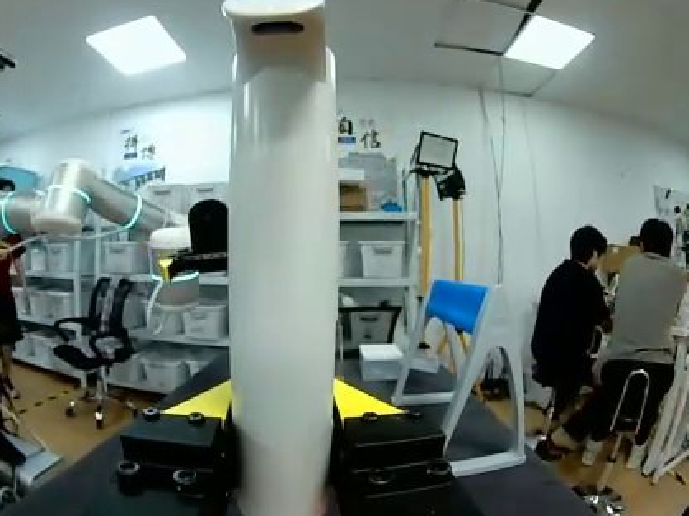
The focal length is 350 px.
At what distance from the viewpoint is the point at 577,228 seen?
278.0cm

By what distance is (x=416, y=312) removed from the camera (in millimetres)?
2387

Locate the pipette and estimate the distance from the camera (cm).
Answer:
(282, 253), 7.0 cm

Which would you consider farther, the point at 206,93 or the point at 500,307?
the point at 206,93

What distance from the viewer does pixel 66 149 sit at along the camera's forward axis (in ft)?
8.86

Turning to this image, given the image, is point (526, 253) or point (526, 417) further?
point (526, 253)

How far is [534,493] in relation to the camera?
12.85 inches

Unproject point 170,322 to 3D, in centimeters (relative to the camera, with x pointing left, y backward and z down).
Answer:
(118.3, -215.2, 44.9)

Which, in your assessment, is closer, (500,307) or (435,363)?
(500,307)

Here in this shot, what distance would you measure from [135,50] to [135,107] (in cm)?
102.0

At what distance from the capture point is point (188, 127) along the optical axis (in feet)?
8.95

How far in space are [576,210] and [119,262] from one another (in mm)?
3937

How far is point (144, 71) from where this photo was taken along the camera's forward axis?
2237 mm

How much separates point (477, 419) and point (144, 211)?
939 millimetres

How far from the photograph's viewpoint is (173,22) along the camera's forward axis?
1.72 m

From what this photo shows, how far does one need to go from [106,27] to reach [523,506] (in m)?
2.87

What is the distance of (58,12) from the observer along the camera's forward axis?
120.4 cm

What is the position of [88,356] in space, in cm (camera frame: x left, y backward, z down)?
(152.7, -162.9, 61.7)
